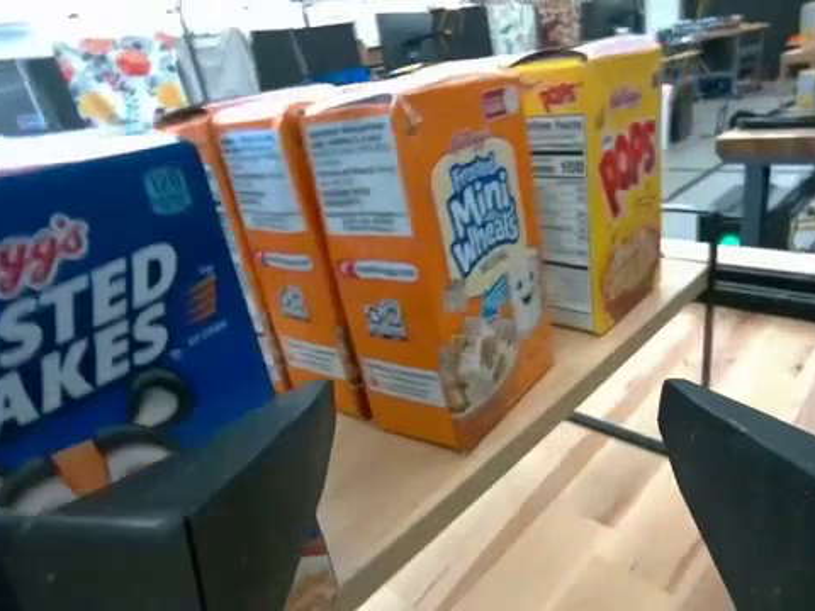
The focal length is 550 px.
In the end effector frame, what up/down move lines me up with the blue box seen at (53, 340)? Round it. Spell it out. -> Up by two centimetres.
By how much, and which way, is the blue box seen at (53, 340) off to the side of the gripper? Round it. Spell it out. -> Left by eight centimetres.
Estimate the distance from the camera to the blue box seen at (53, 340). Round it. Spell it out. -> Ten centimetres.
